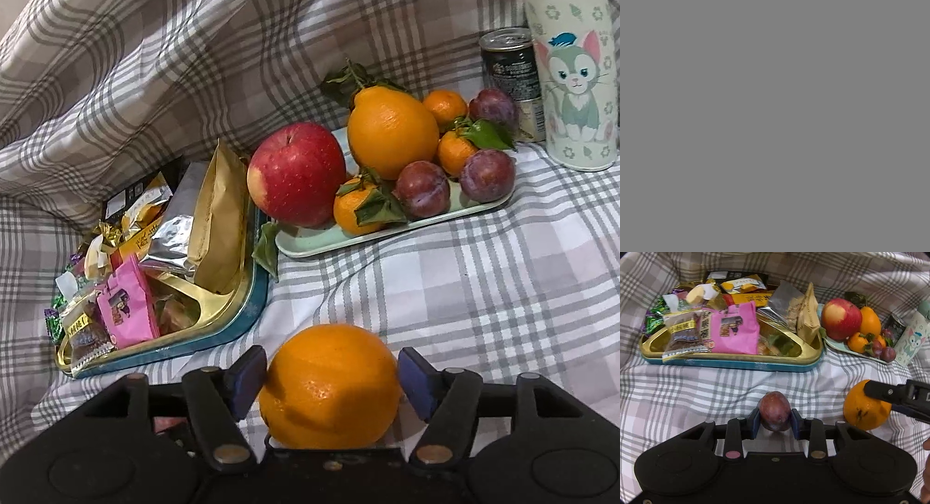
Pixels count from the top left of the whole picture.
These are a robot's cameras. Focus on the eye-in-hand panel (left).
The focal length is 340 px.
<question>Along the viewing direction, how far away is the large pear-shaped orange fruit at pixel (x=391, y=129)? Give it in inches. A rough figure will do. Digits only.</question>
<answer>9</answer>
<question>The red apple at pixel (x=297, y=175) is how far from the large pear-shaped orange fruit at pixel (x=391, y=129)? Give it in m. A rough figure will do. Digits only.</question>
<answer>0.07</answer>
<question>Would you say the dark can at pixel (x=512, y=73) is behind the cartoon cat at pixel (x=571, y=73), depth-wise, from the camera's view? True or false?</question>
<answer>True</answer>
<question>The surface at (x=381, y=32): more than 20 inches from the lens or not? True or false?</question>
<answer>False</answer>
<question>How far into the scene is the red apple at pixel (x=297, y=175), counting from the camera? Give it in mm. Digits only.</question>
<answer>232</answer>
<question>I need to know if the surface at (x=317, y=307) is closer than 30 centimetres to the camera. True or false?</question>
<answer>True</answer>
